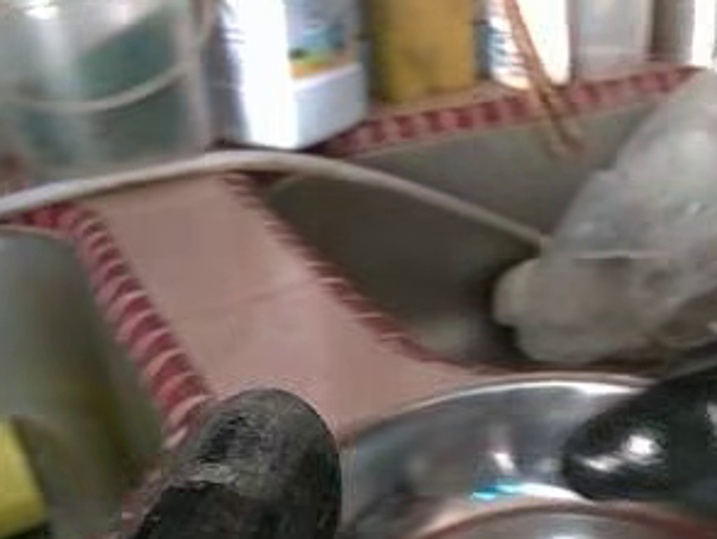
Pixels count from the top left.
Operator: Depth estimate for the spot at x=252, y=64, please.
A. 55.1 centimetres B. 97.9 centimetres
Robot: A
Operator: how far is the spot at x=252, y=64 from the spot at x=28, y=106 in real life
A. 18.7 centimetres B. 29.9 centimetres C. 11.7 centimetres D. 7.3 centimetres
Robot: C
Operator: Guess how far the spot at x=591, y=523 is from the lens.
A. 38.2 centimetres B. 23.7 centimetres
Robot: B
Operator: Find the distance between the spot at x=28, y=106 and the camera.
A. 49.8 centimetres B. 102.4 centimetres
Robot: A
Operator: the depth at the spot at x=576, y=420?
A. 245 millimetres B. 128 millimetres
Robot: A
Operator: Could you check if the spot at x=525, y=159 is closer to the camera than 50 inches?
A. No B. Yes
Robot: B
